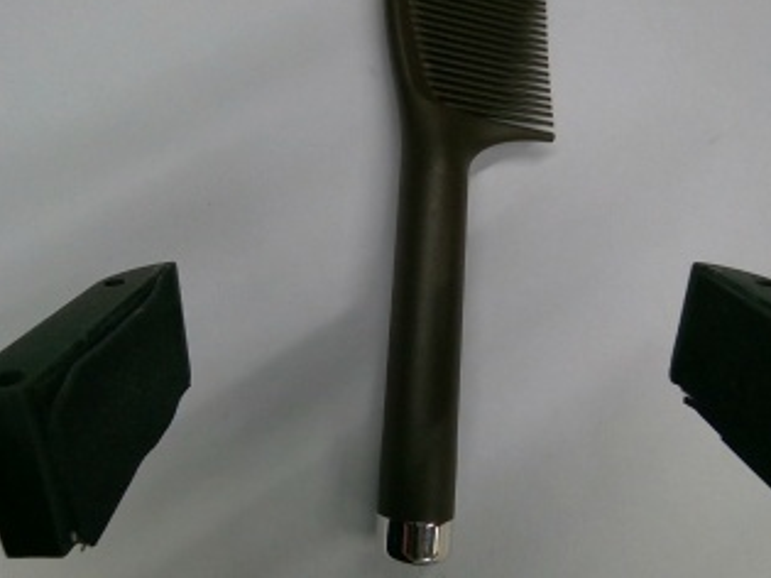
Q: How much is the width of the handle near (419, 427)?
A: 0.7 inches
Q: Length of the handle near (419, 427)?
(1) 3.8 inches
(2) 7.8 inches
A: (1) 3.8 inches
